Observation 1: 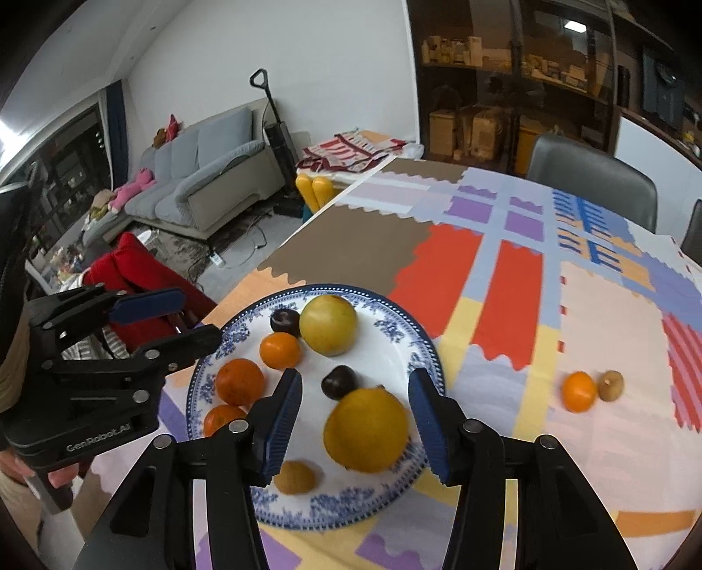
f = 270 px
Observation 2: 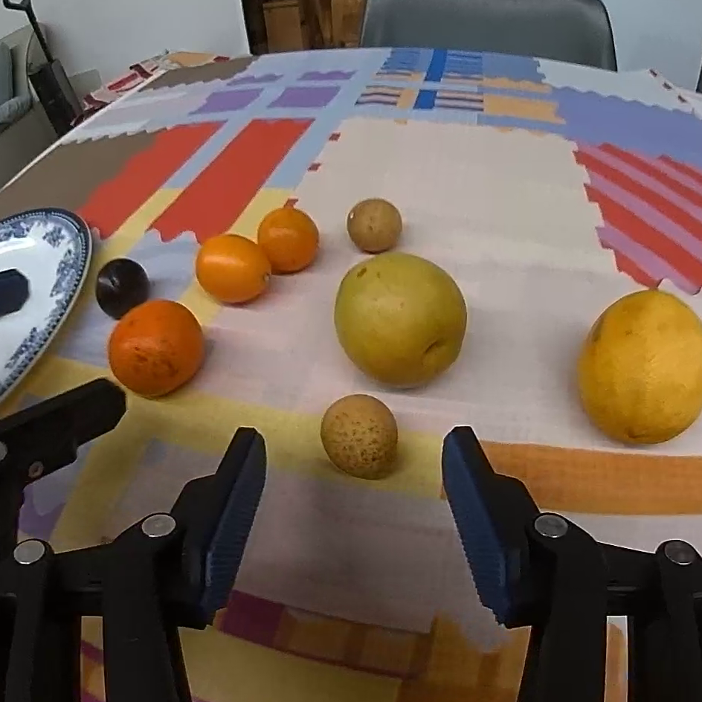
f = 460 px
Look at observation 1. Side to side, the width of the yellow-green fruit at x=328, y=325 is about 1.9 in.
